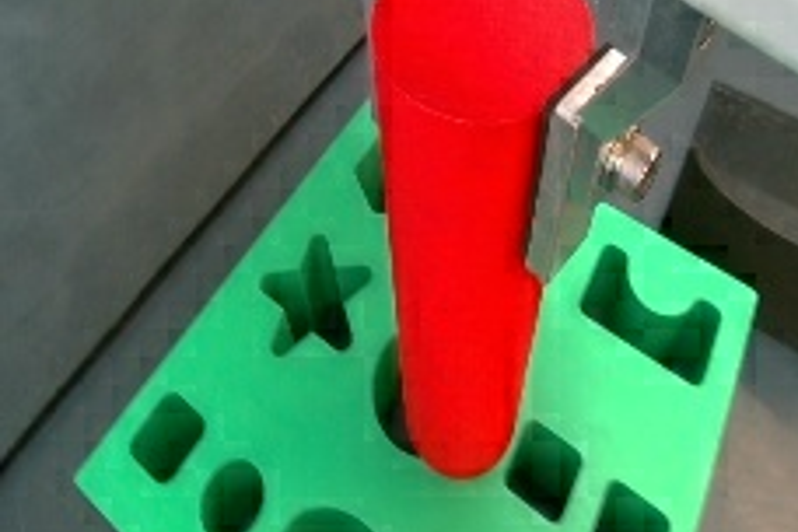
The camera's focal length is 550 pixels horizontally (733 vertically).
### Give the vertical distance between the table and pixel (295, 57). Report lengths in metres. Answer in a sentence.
It's 0.023 m up.

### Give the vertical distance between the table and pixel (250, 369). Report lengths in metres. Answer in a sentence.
It's 0.050 m up.

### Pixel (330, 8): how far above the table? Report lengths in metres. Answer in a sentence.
It's 0.026 m up.

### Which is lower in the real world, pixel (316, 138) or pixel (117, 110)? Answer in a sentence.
It's pixel (316, 138).

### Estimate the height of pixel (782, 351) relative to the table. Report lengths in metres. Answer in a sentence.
Its height is 0.000 m.

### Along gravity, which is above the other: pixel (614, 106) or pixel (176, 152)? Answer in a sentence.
It's pixel (614, 106).

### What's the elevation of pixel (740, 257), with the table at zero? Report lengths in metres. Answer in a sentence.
It's 0.035 m up.

